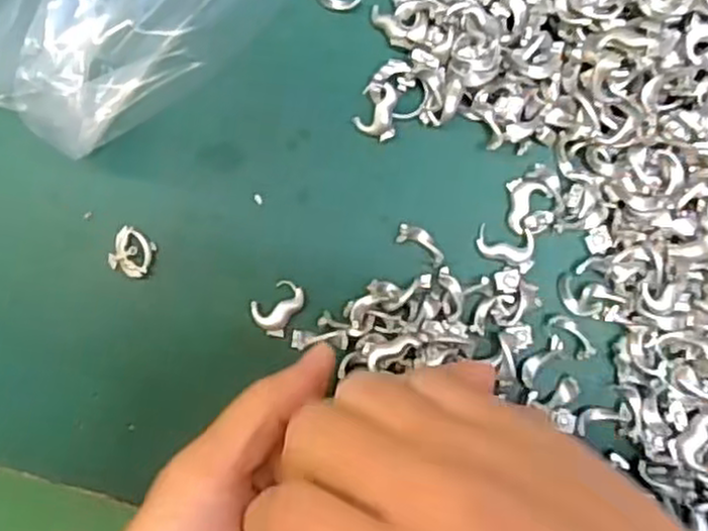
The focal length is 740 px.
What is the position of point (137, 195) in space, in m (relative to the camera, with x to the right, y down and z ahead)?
(-0.082, -0.027, 0.272)

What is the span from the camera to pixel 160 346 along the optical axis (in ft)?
0.89

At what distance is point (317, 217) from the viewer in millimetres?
278

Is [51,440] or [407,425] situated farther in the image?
[51,440]

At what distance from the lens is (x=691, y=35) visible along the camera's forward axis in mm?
253

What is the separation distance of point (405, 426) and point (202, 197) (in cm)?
12.6

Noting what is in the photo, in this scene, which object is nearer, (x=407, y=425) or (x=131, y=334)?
(x=407, y=425)

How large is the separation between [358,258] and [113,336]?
95mm

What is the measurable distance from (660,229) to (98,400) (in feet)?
0.69

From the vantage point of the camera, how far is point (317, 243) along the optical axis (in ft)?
0.91

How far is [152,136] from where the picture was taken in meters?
0.27

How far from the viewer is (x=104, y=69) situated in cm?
23.9

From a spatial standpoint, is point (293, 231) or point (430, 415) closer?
point (430, 415)

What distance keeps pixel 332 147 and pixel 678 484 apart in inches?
6.60

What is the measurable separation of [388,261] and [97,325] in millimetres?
111

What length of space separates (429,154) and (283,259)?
2.66 inches

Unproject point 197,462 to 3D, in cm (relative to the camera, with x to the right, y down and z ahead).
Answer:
(-4.3, 5.3, 20.4)

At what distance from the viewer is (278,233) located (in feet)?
0.91

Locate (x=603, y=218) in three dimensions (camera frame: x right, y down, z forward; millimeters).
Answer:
(90, -18, 283)

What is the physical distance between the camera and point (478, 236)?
28.1 centimetres

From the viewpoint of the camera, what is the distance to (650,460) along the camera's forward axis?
0.28 meters
